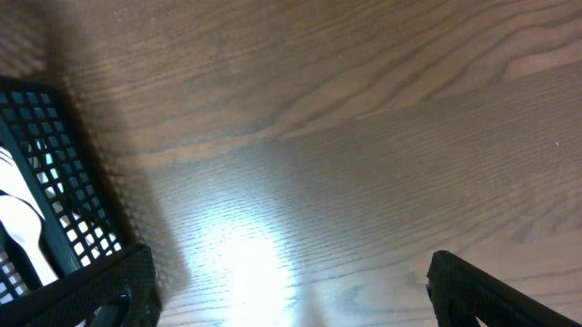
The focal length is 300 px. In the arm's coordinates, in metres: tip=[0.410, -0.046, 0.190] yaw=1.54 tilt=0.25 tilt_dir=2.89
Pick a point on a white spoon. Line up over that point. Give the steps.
White spoon: pixel (19, 218)
Spot straight below the gripper: (277, 161)
Offset right in the picture: about -0.253 m
Offset up in the picture: about -0.056 m
Picture right, in the arm's axes = (cos(yaw), sin(yaw)) = (cos(1.54), sin(1.54)) = (0.031, 1.000)
Picture up, in the arm's axes = (-sin(yaw), cos(yaw)) = (-1.000, 0.031)
Move = offset right * picture right + offset up * picture up = -0.253 * (0.031, 1.000) + (-0.056) * (-1.000, 0.031) = (0.048, -0.255) m
Target = tip + move = (0.410, -0.046) + (0.048, -0.255) = (0.458, -0.301) m
Distance to move = sqrt(0.048^2 + (-0.255)^2) = 0.259 m
Lined up to begin with (within 0.02 m)? 0.259 >= 0.02, so no
